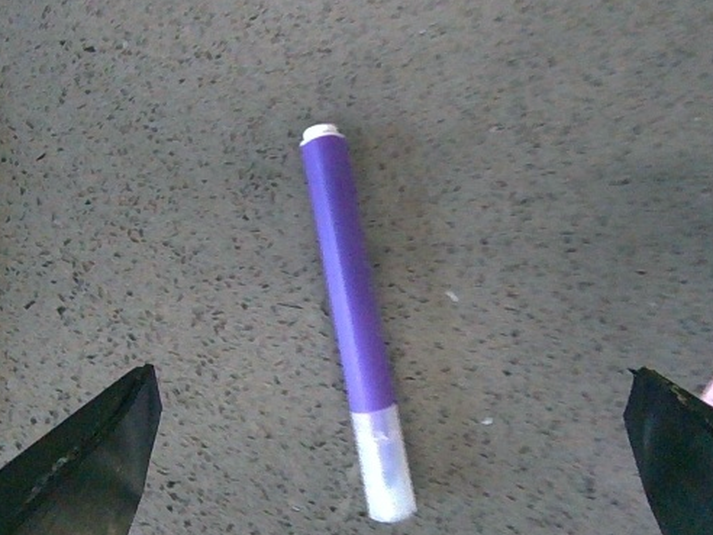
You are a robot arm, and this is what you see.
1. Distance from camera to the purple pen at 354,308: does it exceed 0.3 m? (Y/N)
N.
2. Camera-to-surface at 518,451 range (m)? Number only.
0.195
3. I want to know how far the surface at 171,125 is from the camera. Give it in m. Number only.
0.199
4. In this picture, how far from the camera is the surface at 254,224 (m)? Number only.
0.198
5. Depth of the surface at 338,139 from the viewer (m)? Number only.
0.193
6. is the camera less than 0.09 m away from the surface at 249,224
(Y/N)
N.
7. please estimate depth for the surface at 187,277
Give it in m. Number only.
0.193
